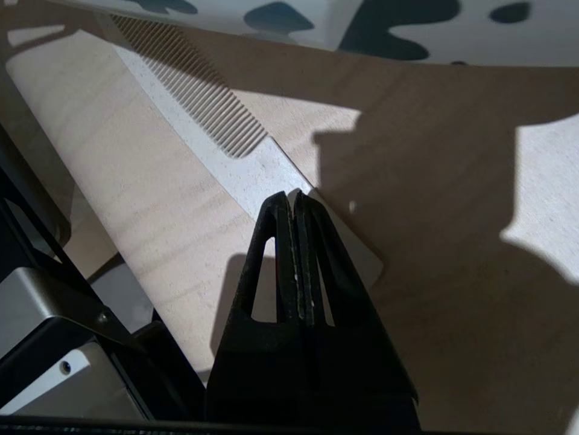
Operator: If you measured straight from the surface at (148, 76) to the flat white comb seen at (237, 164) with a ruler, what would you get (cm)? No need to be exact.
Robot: Approximately 5 cm.
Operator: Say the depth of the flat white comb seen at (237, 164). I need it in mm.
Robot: 146 mm or so.
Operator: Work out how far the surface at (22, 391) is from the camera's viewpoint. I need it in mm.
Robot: Around 306 mm.
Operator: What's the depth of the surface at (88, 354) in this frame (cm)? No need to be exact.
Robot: Close to 30 cm.
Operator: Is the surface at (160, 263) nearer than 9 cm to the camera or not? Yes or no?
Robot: No.
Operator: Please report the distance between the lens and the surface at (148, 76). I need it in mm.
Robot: Approximately 155 mm.
